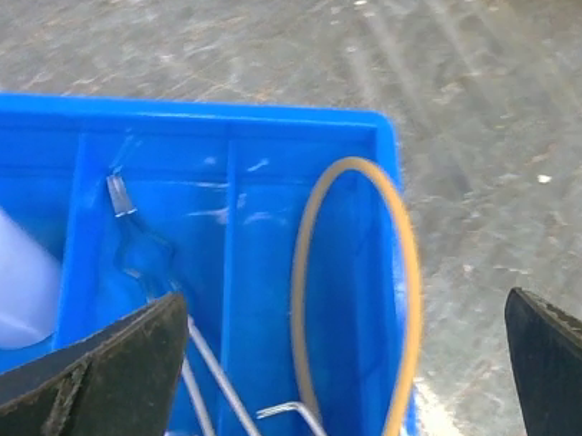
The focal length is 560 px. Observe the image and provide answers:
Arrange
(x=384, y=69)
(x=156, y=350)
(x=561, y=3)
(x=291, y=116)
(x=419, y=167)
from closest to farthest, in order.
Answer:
(x=156, y=350) < (x=291, y=116) < (x=419, y=167) < (x=384, y=69) < (x=561, y=3)

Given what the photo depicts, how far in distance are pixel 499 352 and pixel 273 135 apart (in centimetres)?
20.2

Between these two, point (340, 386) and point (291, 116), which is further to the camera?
point (340, 386)

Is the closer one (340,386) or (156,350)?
(156,350)

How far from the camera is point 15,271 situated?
0.912ft

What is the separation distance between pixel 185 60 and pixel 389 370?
27.7 centimetres

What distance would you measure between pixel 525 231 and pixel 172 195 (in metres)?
0.246

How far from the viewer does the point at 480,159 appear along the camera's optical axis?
40.9 centimetres

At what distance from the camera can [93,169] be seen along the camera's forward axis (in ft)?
1.121

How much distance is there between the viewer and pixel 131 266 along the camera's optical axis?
1.176 ft

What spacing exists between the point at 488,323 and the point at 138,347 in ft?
0.972

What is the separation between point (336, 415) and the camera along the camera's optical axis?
33.2cm

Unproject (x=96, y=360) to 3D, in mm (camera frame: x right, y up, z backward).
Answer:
(-34, -25, -101)

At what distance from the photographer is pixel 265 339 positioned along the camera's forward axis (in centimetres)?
34.8

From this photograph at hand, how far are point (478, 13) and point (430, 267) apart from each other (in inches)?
9.11

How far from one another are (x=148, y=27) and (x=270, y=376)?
0.272 m

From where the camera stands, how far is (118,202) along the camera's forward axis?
0.368m

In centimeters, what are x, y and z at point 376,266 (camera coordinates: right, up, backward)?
(4.7, -2.7, -30.7)

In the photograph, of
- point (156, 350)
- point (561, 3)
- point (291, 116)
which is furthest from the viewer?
point (561, 3)

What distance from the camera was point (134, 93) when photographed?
0.414m

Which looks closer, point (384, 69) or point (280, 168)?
point (280, 168)

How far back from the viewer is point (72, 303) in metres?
0.305

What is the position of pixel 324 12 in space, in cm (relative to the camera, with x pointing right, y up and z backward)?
(2.8, 16.4, -45.2)
